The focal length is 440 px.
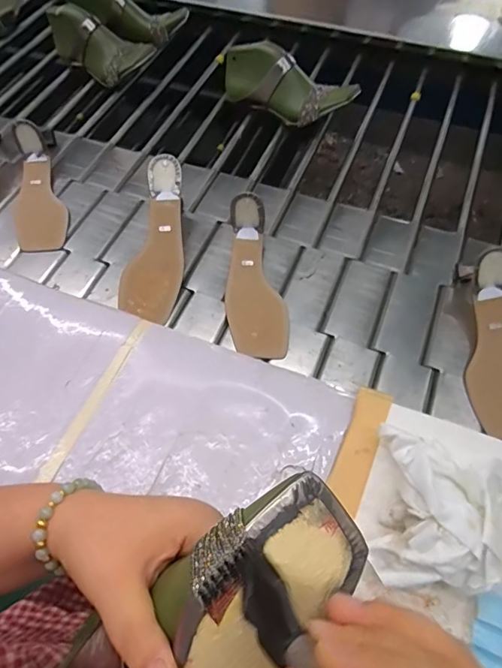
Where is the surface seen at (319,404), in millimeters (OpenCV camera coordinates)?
(69, 72, 445)

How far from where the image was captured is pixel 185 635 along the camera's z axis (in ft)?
0.640

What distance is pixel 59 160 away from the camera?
2.323 feet

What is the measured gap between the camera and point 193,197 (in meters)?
0.664

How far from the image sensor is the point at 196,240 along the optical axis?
0.624 metres

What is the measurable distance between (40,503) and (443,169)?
3.154ft

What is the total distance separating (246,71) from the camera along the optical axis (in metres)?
0.724

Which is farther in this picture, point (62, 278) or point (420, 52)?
point (420, 52)

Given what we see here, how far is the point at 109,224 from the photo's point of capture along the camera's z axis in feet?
2.087

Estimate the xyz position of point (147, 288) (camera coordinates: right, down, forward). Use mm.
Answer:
(-132, -58, 561)

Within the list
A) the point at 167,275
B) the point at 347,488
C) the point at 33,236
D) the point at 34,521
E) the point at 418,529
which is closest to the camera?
the point at 34,521

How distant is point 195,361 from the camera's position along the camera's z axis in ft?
1.566

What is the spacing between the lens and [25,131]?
65.1 centimetres

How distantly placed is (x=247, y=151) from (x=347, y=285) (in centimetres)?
57.7

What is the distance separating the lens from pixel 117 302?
564mm

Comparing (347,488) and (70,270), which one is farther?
(70,270)

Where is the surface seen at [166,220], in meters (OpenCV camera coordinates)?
(-0.112, -0.151, 0.581)

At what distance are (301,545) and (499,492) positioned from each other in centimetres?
25.8

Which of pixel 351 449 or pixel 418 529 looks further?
pixel 351 449

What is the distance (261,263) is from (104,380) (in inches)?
10.03

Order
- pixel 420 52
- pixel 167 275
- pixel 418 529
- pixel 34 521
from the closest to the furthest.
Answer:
pixel 34 521 < pixel 418 529 < pixel 167 275 < pixel 420 52

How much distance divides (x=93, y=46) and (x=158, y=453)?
754 millimetres

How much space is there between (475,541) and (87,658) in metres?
0.273
